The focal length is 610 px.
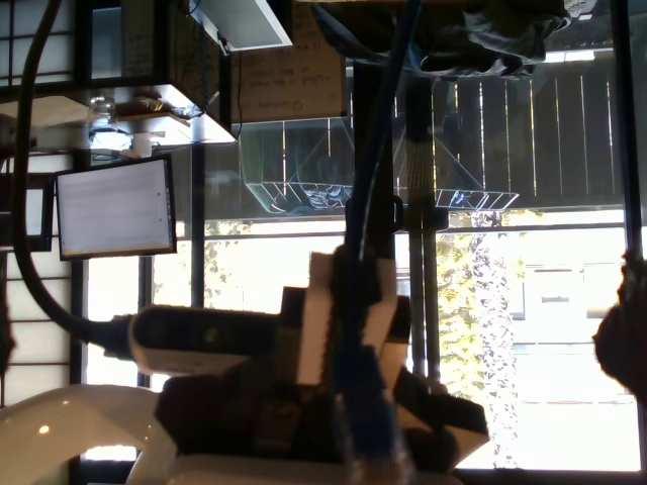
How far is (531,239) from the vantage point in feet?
9.49

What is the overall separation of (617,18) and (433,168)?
38.31 inches

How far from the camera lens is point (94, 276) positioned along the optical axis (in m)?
3.05

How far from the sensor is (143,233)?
231.3 centimetres

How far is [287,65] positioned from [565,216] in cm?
145.0

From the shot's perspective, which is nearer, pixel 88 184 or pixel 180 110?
pixel 180 110

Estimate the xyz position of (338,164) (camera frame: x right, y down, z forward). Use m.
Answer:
(0.083, -0.399, 2.973)

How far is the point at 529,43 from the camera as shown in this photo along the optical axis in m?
2.00

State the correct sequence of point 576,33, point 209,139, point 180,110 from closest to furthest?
point 180,110 → point 209,139 → point 576,33

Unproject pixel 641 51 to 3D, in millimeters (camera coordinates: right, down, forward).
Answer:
(1338, -817, 2590)

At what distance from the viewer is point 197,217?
2.98m

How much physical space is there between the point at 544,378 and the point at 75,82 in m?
2.28

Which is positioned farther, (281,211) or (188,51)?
(281,211)

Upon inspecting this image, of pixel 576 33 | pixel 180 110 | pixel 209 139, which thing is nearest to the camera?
pixel 180 110

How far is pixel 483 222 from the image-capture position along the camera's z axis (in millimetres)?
2932

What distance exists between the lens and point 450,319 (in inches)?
114.95

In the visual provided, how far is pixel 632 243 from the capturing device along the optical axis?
262.0 cm

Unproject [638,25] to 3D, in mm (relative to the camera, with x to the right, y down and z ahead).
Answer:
(1330, -925, 2597)

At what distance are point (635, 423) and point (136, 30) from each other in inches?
104.79

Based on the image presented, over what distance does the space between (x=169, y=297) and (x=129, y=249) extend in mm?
723

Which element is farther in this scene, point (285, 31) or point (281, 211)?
point (281, 211)

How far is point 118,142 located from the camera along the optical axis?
2.20 m

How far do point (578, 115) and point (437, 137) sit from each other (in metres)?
0.64
